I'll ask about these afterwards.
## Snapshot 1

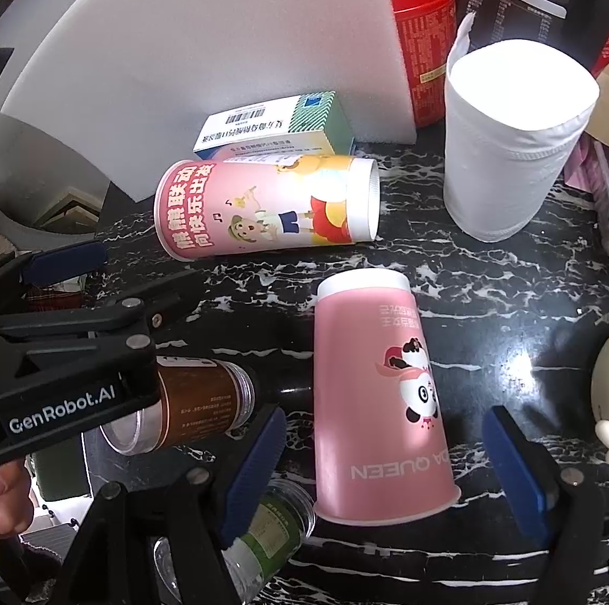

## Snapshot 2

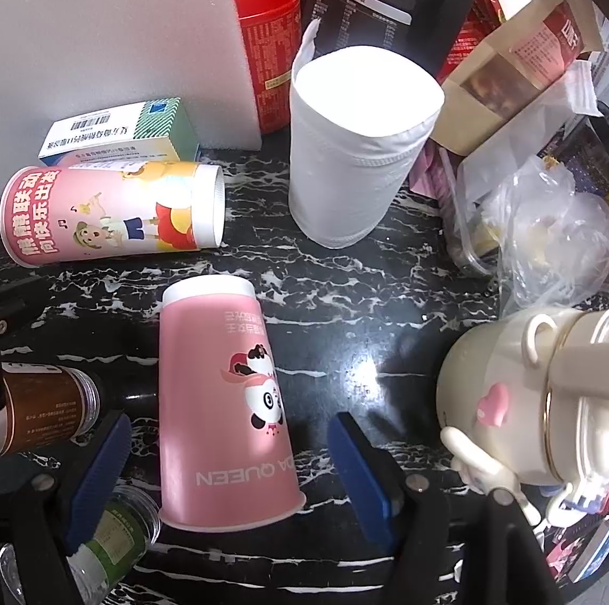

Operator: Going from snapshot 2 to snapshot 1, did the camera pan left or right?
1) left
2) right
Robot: 1
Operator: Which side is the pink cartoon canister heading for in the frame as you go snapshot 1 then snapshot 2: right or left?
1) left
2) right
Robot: 1
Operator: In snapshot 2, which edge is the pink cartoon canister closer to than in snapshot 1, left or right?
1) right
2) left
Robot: 2
